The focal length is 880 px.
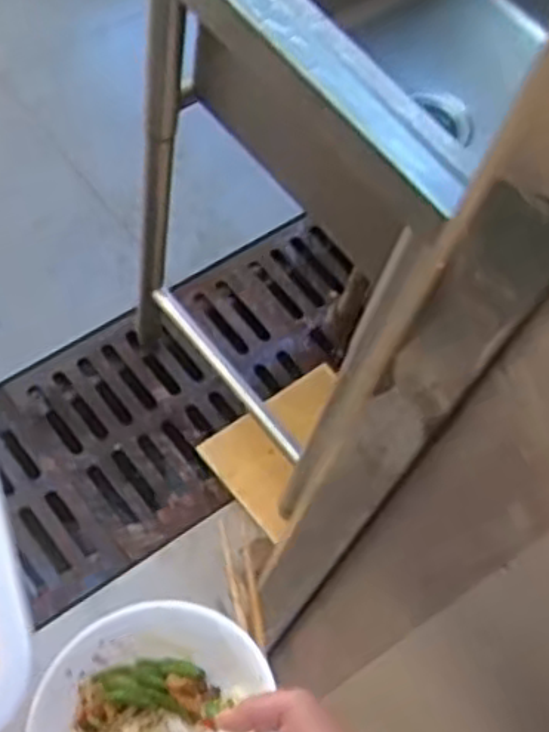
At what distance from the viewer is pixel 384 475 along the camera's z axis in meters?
0.628

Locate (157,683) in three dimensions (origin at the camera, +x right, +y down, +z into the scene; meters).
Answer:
(-0.083, 0.226, 0.595)

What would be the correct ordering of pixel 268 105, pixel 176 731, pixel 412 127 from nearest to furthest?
pixel 176 731
pixel 412 127
pixel 268 105

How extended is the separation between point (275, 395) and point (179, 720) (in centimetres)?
112.5

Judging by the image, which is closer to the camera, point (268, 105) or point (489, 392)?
point (489, 392)

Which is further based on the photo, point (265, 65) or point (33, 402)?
point (33, 402)

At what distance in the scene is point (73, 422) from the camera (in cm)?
156.4

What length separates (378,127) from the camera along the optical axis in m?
0.881

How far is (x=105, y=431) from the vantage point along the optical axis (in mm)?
1560

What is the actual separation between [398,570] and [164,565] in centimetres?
85.9

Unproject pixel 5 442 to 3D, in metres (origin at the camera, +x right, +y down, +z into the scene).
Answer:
(-0.463, 0.131, 1.478)

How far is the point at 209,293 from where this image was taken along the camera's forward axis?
1762mm

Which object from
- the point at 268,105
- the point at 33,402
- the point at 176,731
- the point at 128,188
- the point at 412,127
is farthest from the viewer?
the point at 128,188

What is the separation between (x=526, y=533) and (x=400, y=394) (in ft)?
0.383

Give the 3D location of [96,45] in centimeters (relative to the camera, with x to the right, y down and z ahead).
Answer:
(-36.9, -64.5, 191.2)

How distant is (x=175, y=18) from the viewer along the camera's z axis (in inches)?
42.88

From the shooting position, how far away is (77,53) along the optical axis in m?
1.931

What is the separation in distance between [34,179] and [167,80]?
810mm

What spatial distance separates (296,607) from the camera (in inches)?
36.35

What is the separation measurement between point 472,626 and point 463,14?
1124 mm

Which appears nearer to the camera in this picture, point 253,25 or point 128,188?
point 253,25

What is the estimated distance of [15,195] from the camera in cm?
188.0

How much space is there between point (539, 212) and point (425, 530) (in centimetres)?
28.7
